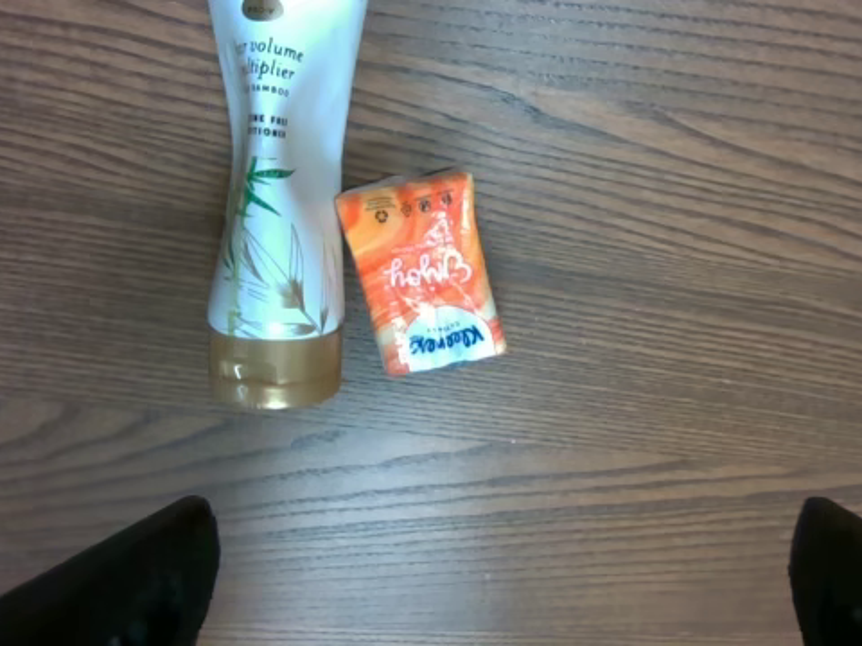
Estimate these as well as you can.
As a diptych made by cutting this image in two, which panel shows the white Pantene tube, left or right? left
Measuring x from the photo's centre, increasing to the left, is the white Pantene tube's horizontal error negative or positive? positive
If the small orange packet near (406, 216) and the gold cap near (270, 374) traded places, would the small orange packet near (406, 216) end up to the left or right of the gold cap near (270, 374)? left
Which way does the gold cap near (270, 374) slide in the picture if it's pulled away from the small orange packet near (406, 216), right or left? left
